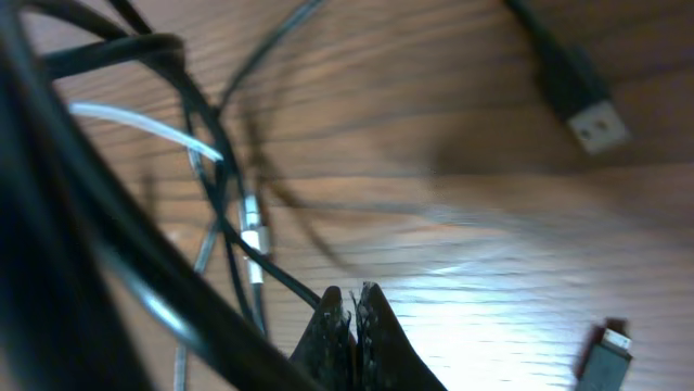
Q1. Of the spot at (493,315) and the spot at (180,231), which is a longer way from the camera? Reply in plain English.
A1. The spot at (180,231), I'd say.

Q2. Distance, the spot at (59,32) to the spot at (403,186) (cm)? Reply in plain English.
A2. ~26.4 centimetres

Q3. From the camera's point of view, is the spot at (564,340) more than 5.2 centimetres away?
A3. Yes.

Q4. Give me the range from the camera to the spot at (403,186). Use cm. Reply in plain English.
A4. Maybe 14.9 centimetres.

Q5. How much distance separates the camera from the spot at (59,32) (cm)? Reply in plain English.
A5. I'd say 24.1 centimetres.

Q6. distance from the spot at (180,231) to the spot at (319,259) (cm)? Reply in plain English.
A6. 9.6 centimetres or so.

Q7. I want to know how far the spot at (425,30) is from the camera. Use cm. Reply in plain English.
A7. Its depth is about 14.0 centimetres.

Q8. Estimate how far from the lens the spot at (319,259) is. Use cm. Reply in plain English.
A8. It's roughly 17.0 centimetres from the lens.

